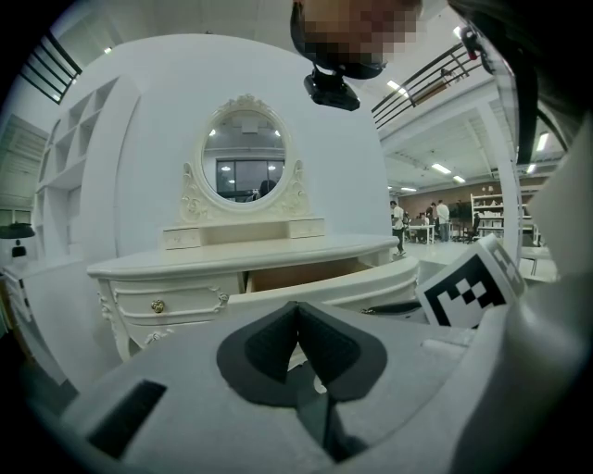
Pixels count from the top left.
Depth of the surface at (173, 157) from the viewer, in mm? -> About 526 millimetres
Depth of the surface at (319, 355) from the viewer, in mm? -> About 77 millimetres
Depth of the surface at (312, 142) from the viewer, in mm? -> About 736 millimetres
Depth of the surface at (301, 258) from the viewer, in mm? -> About 301 millimetres
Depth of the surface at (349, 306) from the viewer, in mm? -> About 192 millimetres
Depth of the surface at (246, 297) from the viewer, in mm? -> About 177 millimetres
